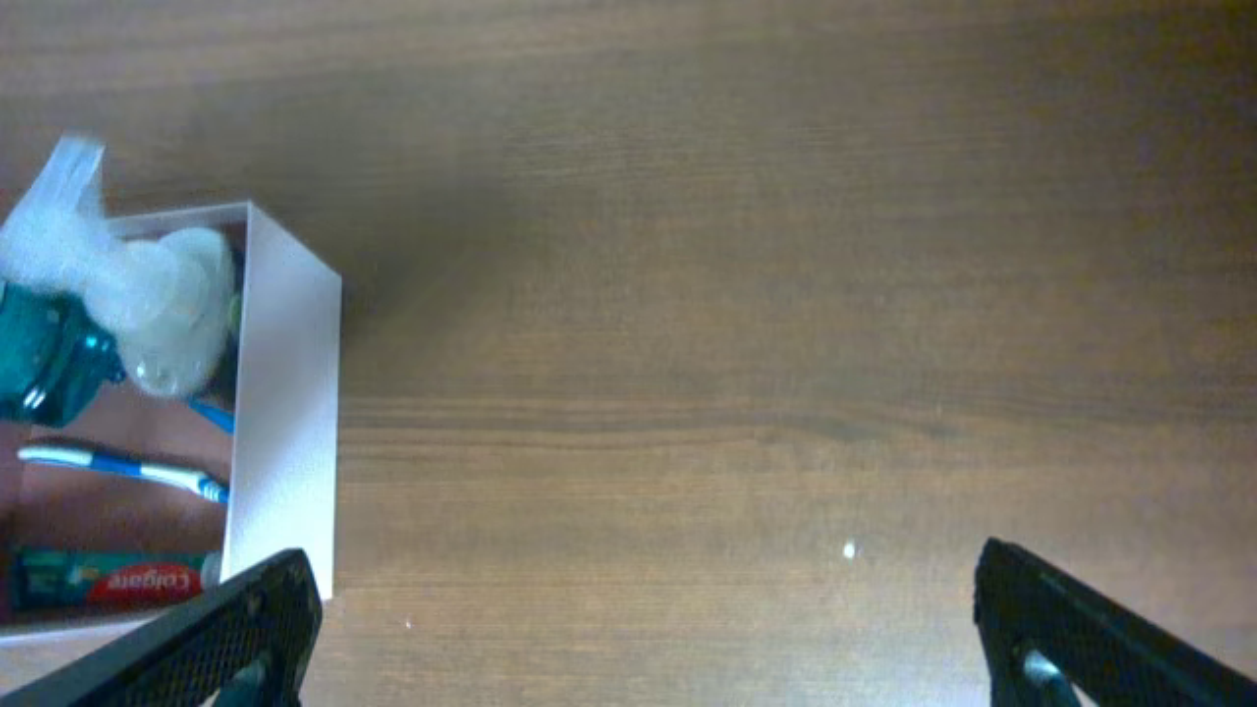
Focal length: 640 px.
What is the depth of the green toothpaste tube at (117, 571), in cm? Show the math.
True size ≈ 2.5 cm
Edge pixels: (117, 554), (117, 603)
Size in pixels = 603 − 554 = 49 px
Depth = focal length × true size / size in pixels = 640 × 2.5 / 49 = 32.7 cm
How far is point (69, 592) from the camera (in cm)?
34.1
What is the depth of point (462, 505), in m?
0.354
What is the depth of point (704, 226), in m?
0.395
